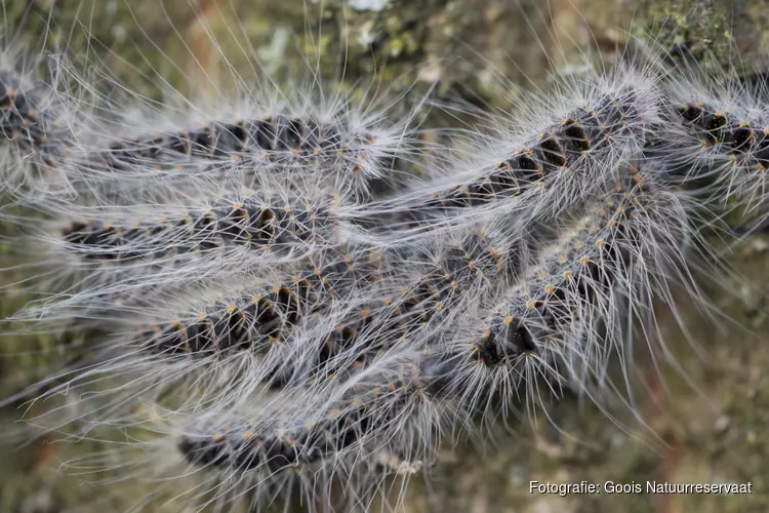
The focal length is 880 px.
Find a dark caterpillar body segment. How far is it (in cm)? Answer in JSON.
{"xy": [245, 149], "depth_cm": 7.2}
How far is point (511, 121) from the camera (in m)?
0.07
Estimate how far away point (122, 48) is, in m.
0.08
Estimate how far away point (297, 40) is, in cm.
7.7
